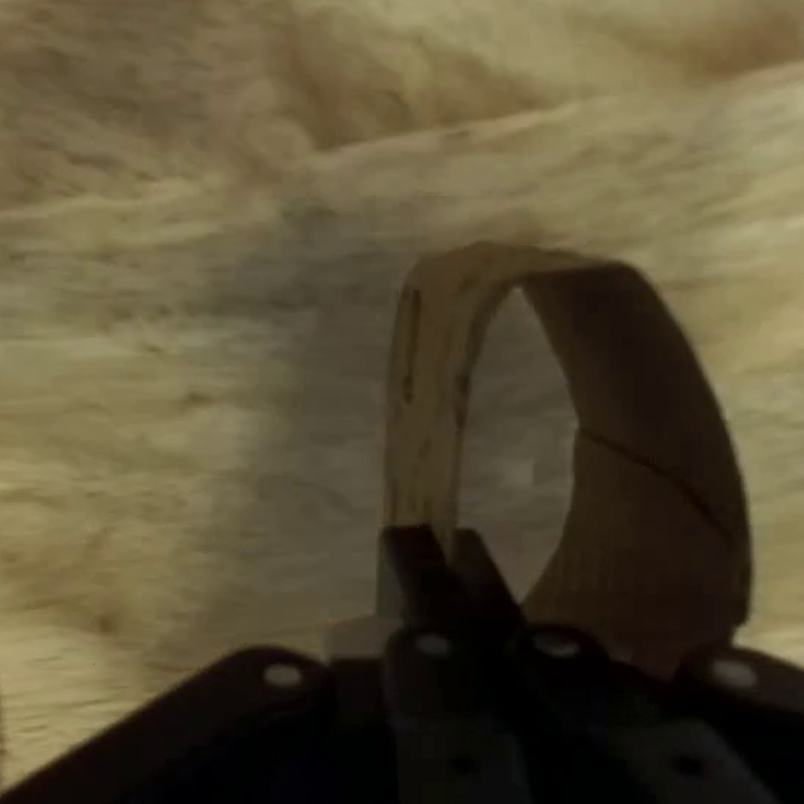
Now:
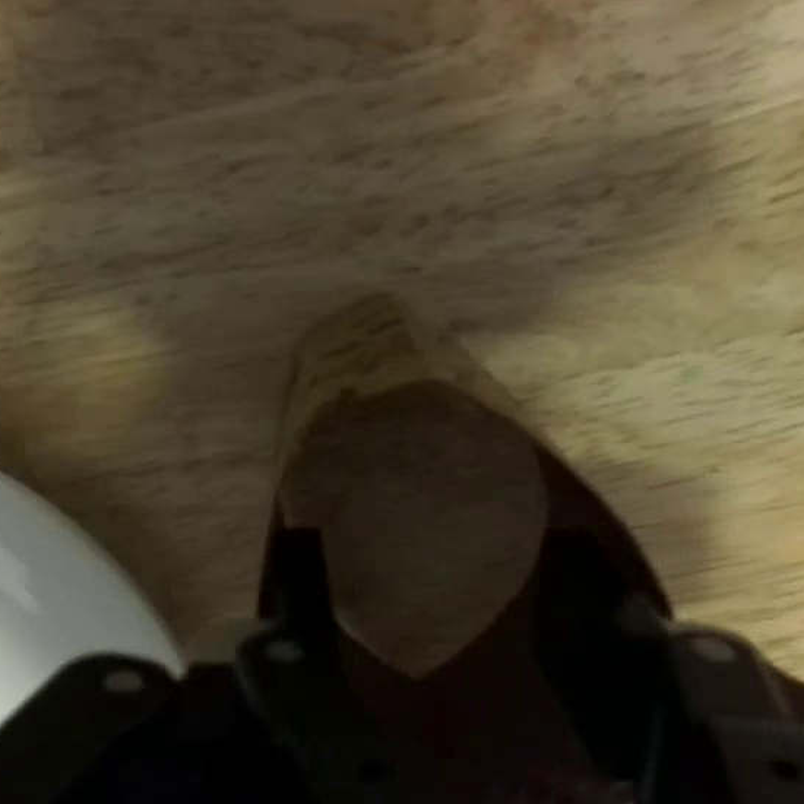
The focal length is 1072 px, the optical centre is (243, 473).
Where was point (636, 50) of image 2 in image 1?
[327, 193]
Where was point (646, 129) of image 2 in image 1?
[337, 254]
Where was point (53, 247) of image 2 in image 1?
out of view
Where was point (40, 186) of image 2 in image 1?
out of view
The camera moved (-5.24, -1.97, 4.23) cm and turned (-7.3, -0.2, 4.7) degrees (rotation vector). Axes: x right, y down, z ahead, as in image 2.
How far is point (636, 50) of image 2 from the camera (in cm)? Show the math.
Match in image 1: (327, 193)
Lens distortion: small
Without the rotation = (327, 193) rotated by (7.3, 0.2, -4.7) degrees = (304, 35)
Shift in x = 304 - 636 = -332 px
Pixels from centre = 304 - 243 = 61 px
Depth = (focal length · move right - pixels from centre · move ahead) / shift = (1072 · (-5.24) - 61 · 4.23) / (-332) = (-5617.28 - 258.03) / (-332) = -5875.31 / (-332) = 17.7 cm
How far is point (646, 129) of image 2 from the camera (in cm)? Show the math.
Match in image 1: (337, 254)
Lens distortion: small
Without the rotation = (337, 254) rotated by (7.3, 0.2, -4.7) degrees = (320, 100)
Shift in x = 320 - 646 = -326 px
Pixels from centre = 320 - 243 = 77 px
Depth = (focal length · move right - pixels from centre · move ahead) / shift = (1072 · (-5.24) - 77 · 4.23) / (-326) = (-5617.28 - 325.71) / (-326) = -5942.99 / (-326) = 18.2 cm
